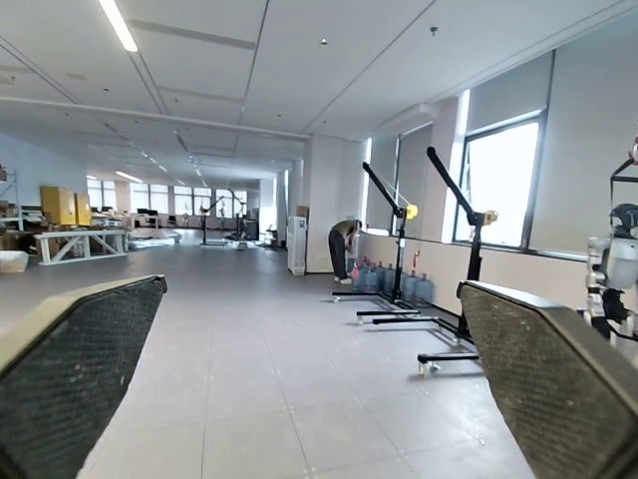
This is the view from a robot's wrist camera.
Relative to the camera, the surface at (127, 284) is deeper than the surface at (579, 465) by 2.4 cm.
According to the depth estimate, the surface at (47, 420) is 5.9 cm from the camera.
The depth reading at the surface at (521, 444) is 7.3 cm.
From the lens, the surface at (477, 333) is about 9.1 cm away.
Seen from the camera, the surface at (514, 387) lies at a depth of 7.3 cm.
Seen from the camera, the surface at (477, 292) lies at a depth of 8.8 cm.
